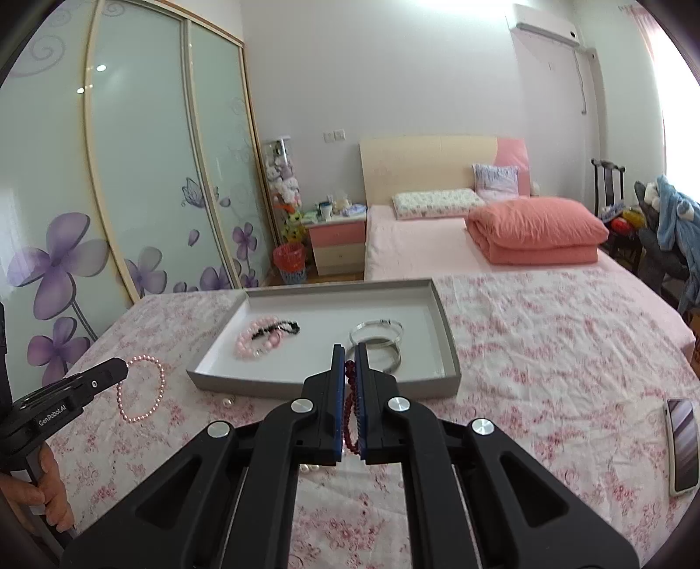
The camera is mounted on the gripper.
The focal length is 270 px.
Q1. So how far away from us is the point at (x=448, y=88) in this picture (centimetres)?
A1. 169.0 cm.

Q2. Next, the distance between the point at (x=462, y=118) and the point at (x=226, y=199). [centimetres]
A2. 195.7 cm.

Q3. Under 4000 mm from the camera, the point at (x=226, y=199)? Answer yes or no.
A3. Yes.

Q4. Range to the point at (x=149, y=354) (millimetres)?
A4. 371 mm.

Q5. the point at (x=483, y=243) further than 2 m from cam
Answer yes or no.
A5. No.

